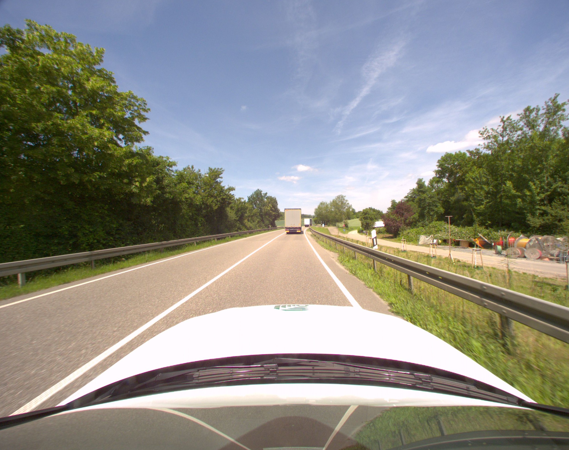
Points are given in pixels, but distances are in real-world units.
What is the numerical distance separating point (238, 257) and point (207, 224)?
15.6m

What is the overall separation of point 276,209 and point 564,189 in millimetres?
57306

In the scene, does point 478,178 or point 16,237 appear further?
point 478,178

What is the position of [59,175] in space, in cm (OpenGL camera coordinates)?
(-891, 187, -827)

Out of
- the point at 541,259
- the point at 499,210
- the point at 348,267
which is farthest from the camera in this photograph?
the point at 499,210

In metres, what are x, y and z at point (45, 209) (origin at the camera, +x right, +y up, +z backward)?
(-10.03, 0.56, -8.78)

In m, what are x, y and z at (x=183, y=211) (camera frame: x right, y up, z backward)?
(-9.96, 1.20, -20.26)

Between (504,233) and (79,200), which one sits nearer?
(79,200)

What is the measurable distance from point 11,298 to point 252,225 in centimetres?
4117

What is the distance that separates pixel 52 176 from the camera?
27.0 feet

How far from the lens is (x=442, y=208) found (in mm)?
47304

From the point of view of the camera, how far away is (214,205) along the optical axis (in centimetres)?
2304

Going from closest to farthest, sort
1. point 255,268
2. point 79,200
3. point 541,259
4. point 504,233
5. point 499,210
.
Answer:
point 255,268, point 79,200, point 541,259, point 504,233, point 499,210

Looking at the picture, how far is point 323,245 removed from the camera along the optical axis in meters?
15.4

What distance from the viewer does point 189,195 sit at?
55.4 feet

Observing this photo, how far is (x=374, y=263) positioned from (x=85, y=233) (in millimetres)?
12581

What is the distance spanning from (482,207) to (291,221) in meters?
31.4

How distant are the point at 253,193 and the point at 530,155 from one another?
50655mm

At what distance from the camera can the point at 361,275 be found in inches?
233

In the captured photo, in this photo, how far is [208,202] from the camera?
74.3 feet

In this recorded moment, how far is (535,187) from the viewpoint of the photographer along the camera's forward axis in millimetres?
28582

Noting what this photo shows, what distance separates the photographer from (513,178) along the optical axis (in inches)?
1243
